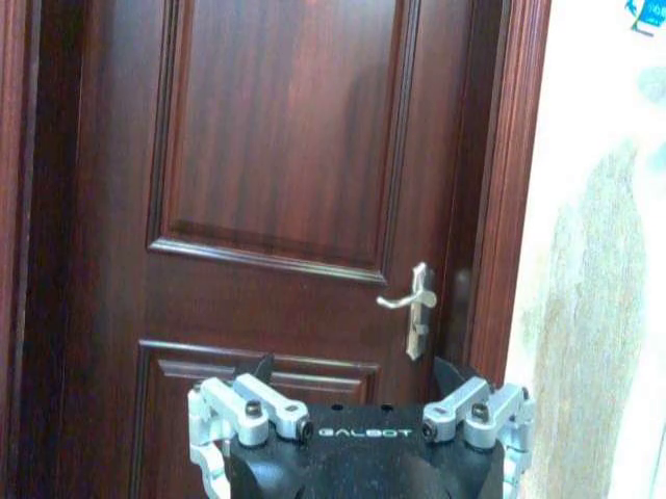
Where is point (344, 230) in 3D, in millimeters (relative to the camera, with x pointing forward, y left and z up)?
(666, -14, 35)

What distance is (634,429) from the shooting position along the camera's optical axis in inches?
27.08

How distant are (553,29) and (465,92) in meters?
0.161

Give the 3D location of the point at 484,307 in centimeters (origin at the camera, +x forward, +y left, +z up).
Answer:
(59.3, -25.7, -7.0)

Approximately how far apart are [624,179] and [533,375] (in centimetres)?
33.6

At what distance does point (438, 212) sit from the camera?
27.34 inches

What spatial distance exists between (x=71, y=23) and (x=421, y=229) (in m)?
0.654

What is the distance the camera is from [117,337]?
60.2cm

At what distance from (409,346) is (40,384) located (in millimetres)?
634

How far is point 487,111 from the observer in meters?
0.617

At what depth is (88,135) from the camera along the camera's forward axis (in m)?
0.575

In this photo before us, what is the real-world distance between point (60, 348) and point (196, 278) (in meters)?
0.233

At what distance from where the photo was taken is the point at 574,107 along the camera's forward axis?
2.052 feet

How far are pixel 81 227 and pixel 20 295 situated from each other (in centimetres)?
12.5

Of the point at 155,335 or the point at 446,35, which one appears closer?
the point at 155,335

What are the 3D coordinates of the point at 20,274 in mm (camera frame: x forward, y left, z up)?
(484, 454, -23)

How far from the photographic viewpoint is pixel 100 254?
0.590 metres

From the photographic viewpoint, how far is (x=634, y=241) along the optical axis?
66.4 cm

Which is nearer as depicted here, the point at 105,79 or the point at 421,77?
the point at 105,79

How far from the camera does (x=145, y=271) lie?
0.605 meters
